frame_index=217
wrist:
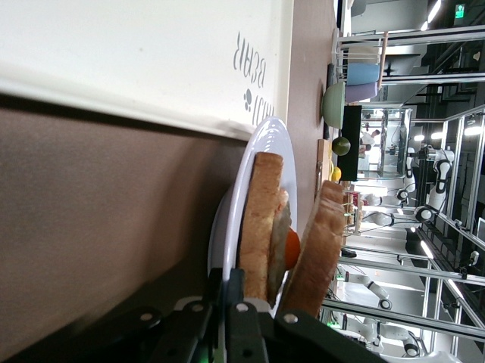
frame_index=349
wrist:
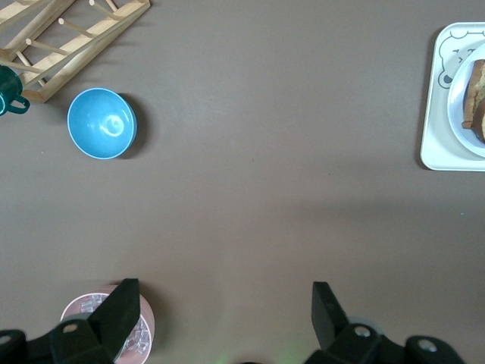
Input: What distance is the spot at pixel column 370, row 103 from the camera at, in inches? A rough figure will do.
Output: about 22in
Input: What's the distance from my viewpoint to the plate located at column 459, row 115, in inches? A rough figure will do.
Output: about 21in
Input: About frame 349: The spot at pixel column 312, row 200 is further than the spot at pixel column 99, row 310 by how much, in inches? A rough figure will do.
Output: about 19in
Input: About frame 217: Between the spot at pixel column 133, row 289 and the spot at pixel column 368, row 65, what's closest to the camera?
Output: the spot at pixel column 133, row 289
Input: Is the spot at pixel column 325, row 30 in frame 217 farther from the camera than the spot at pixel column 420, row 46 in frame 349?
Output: yes
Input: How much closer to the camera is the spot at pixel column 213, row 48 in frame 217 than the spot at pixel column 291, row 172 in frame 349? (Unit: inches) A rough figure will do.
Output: 16in
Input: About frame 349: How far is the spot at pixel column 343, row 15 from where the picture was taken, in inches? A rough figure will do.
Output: about 21in
